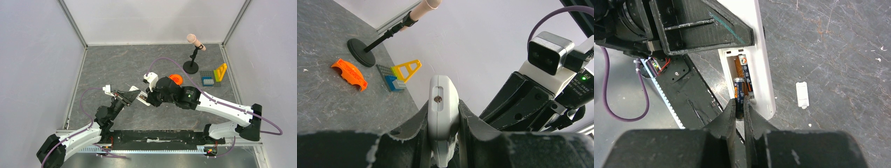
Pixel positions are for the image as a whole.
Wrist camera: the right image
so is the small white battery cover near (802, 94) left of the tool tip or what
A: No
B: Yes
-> A
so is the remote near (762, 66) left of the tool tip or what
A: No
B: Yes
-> A
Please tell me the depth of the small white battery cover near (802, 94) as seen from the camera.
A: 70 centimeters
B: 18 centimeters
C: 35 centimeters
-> C
